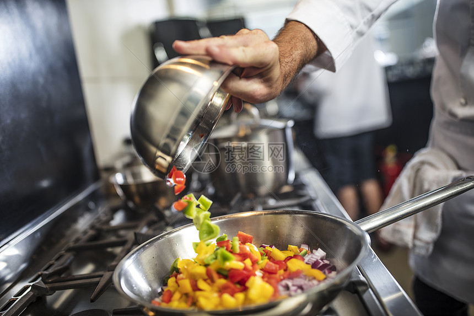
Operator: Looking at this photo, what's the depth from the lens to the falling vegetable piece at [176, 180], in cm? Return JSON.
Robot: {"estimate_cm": 78.8}
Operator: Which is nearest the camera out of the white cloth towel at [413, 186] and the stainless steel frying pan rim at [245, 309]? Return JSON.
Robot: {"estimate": "stainless steel frying pan rim"}
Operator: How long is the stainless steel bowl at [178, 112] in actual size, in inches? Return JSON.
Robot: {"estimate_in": 6.1}
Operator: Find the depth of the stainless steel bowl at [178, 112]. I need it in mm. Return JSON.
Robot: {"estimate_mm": 675}
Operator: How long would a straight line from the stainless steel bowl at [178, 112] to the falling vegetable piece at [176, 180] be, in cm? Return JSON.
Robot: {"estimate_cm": 14.4}
